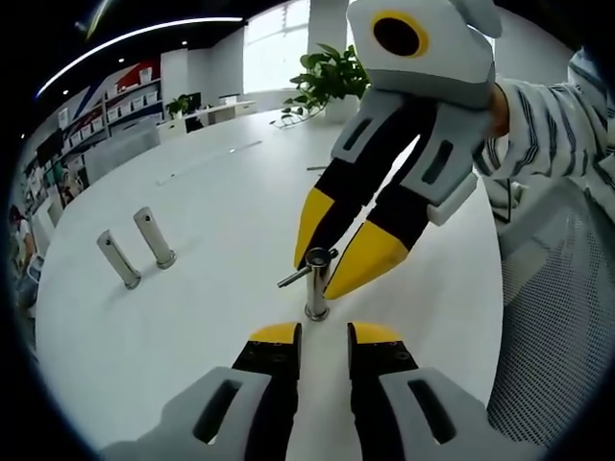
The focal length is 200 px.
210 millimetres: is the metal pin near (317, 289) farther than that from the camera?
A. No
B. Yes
A
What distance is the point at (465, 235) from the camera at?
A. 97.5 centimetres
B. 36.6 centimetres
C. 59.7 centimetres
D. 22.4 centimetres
D
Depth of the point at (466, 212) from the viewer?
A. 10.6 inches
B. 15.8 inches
A
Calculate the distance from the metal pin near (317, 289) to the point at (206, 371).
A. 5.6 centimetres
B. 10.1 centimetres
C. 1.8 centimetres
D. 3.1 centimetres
B
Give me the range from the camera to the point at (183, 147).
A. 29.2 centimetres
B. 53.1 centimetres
B
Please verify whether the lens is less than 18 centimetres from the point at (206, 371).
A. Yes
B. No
A
